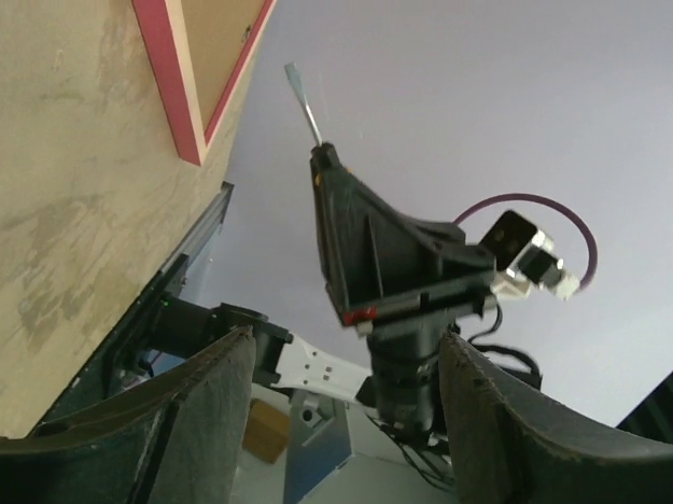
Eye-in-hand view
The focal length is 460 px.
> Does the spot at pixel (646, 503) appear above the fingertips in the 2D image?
no
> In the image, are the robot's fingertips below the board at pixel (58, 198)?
yes
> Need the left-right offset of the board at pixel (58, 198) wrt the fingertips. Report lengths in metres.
left 0.154
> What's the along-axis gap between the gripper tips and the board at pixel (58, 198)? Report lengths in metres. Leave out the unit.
0.103
